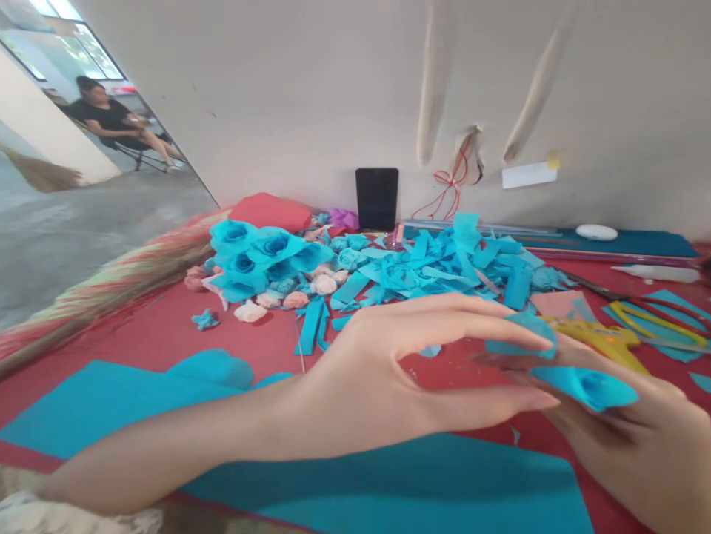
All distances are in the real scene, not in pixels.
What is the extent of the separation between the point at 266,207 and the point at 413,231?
0.27 meters

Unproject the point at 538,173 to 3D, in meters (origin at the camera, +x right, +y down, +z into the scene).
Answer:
(0.287, -0.195, 0.338)

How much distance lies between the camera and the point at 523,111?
0.935ft

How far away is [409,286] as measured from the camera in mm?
334

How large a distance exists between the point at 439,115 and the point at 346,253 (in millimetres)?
289

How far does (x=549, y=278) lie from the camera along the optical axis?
0.33m

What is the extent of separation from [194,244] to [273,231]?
0.22 m

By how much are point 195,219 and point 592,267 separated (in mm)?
752

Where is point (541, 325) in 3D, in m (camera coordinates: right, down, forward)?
(0.077, 0.032, 0.090)

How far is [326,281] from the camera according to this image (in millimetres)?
349

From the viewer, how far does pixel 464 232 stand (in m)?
0.35

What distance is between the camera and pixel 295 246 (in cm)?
31.8

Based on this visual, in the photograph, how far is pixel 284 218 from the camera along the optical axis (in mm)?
415

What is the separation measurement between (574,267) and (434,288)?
0.837 ft

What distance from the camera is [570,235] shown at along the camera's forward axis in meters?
0.41

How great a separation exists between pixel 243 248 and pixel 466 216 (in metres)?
0.33

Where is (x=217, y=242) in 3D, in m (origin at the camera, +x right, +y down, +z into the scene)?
(-0.170, -0.040, 0.310)

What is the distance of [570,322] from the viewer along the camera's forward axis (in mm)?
263
